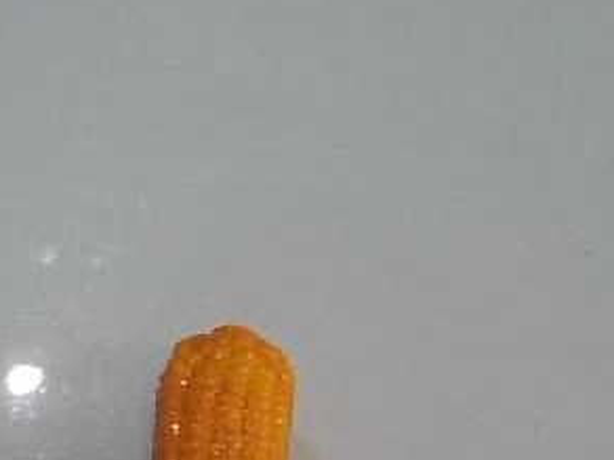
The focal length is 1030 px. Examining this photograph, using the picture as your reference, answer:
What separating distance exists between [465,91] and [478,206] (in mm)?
67

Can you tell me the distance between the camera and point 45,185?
433 mm

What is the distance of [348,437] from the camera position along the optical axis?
365 mm

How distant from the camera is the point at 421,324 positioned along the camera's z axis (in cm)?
39.7

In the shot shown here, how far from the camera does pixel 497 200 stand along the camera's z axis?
437 mm

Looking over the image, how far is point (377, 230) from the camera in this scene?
42.4cm

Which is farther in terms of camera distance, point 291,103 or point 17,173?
point 291,103

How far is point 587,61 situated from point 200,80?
0.581ft

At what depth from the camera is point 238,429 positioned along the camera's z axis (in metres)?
0.318

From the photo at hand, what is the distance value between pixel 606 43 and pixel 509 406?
0.204 m

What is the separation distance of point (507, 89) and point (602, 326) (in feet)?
0.424

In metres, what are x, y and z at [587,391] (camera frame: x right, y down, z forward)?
(0.102, 0.059, 0.381)

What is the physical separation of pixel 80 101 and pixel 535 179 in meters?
0.201

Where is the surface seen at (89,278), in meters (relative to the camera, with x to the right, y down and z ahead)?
(-0.086, 0.019, 0.403)

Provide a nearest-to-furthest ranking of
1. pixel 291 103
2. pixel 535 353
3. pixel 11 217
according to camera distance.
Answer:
pixel 535 353 → pixel 11 217 → pixel 291 103

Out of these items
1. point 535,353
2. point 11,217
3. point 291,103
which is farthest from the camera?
point 291,103

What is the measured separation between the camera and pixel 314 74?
1.575 feet

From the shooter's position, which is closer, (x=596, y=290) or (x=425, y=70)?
(x=596, y=290)

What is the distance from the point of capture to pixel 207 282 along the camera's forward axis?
40.4 cm

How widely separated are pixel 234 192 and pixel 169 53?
0.297 ft

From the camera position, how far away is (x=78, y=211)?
1.392 feet

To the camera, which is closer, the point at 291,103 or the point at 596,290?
the point at 596,290

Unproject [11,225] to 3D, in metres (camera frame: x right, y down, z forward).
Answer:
(-0.121, -0.002, 0.418)
